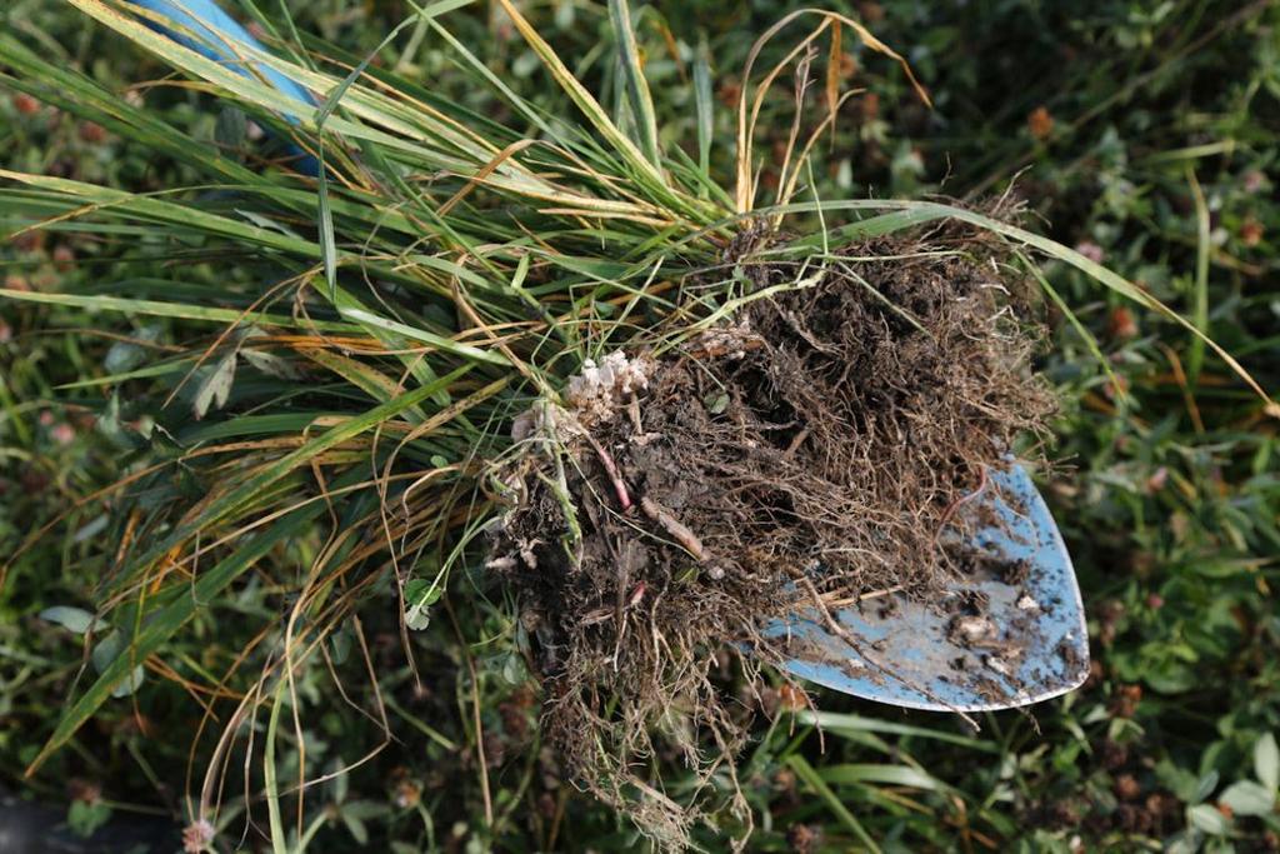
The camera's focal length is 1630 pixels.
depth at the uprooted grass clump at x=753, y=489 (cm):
66.2
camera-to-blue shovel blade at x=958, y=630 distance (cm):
72.1
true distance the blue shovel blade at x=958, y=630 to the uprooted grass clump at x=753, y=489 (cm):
12.9
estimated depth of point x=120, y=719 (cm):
93.2
